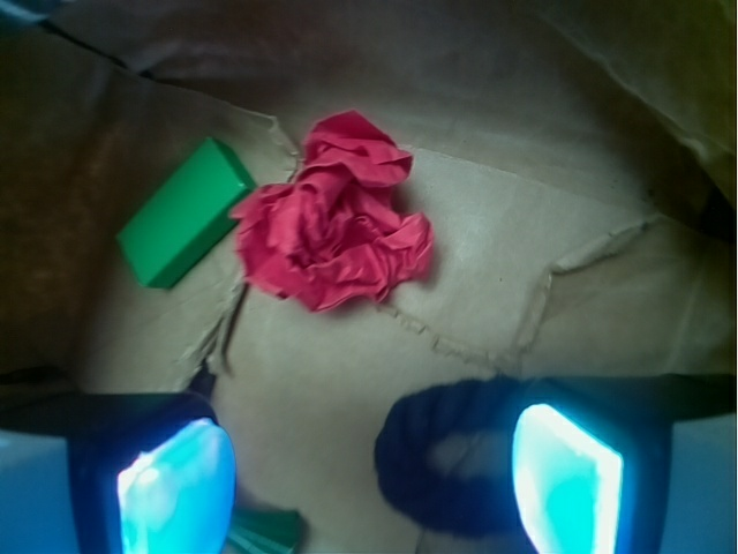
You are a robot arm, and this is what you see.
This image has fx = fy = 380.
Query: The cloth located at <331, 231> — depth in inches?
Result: 4.4
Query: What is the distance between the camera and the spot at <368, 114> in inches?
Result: 5.9
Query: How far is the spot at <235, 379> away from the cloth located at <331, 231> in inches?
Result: 3.3
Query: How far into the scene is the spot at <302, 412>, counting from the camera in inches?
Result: 5.9
